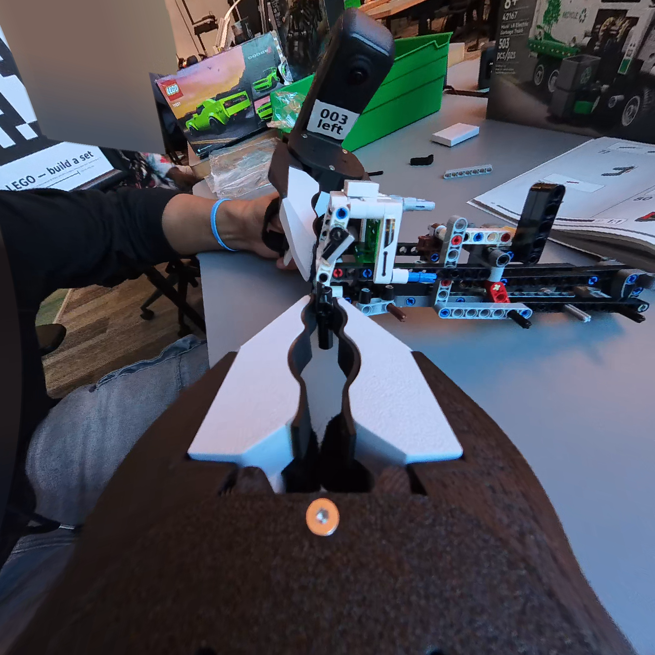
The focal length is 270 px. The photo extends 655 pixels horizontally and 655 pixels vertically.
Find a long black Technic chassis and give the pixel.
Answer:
(531, 276)

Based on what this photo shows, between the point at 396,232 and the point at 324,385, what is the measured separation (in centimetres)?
12.8

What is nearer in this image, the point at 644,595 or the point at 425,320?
the point at 644,595

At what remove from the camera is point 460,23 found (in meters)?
3.52

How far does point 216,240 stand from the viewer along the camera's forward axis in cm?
36.6

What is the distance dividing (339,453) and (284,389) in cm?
11.3

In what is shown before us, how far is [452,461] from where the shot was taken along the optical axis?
0.205 ft

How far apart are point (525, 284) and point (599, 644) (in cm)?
16.5

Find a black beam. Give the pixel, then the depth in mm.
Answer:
(542, 219), 139 mm

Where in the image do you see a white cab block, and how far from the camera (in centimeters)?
[372,227], 14.4 centimeters

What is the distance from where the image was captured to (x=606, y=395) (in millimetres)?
160

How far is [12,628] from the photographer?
11.50 inches

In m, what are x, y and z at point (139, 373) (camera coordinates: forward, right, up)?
(0.473, -0.324, -0.079)

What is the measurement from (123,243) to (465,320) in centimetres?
43.7

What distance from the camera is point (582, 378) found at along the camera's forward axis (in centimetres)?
16.9

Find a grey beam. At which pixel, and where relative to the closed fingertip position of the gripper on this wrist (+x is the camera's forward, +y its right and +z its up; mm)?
(468,172), offset (197, 179, 181)

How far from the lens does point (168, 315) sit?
1612 mm

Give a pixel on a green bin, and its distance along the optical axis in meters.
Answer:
[400,92], 0.476 meters

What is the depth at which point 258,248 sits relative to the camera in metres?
0.34

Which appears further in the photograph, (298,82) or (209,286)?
(298,82)

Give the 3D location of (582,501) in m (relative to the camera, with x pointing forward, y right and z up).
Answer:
(0.134, 0.125, -0.085)

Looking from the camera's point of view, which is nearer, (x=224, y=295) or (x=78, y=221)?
(x=224, y=295)

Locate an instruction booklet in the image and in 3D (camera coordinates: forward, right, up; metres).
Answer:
[585,191], at (0.266, 0.250, 0.132)
